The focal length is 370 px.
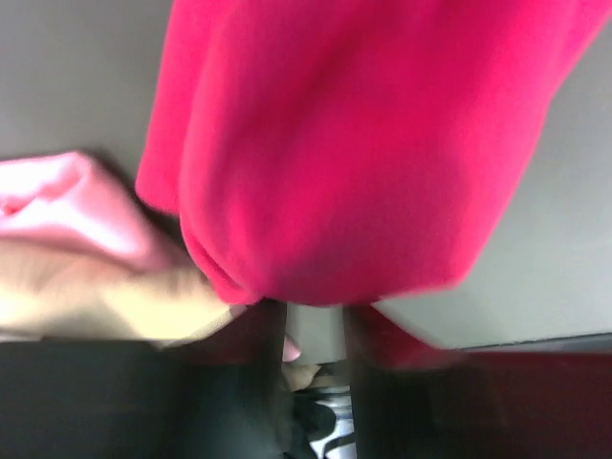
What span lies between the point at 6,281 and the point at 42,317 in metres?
0.022

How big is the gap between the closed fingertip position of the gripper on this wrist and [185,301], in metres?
0.054

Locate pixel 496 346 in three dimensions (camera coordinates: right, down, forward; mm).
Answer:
(97, 61, 193)

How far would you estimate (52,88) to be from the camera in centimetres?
13.1

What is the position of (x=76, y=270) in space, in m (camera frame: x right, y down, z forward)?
(-0.102, 0.017, 0.160)

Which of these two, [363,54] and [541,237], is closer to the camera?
[363,54]

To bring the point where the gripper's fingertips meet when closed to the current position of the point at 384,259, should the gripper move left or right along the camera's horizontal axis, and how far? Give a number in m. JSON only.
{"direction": "right", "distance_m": 0.019}

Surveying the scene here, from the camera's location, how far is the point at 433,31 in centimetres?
8.1

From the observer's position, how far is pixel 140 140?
140mm

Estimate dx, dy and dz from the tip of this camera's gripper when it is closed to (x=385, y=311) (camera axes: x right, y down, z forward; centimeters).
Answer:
(3.8, 2.3, 4.4)

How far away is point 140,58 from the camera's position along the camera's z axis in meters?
0.114

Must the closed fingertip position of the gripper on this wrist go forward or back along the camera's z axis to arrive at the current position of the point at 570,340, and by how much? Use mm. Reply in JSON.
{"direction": "forward", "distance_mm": 22}

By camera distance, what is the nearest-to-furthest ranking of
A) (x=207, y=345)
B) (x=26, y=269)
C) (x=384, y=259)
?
(x=207, y=345) < (x=384, y=259) < (x=26, y=269)

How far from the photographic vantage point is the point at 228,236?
10.8 centimetres

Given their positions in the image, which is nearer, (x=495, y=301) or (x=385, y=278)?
(x=385, y=278)

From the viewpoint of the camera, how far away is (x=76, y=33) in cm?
11.3

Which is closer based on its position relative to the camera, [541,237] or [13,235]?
[541,237]

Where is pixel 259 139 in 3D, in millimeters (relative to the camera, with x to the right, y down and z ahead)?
(-14, -24, 99)

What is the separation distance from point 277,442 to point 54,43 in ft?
0.436

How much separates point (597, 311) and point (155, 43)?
19.2cm

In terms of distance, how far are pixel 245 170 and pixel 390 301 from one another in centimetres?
11.3

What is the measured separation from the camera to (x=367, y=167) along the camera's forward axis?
0.308 feet

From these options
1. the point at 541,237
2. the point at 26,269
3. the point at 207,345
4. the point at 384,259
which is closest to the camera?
the point at 207,345

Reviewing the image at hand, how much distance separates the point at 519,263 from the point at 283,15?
0.396 feet

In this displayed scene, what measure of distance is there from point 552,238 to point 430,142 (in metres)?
0.072

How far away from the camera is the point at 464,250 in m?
0.100

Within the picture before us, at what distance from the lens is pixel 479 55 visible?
0.080 metres
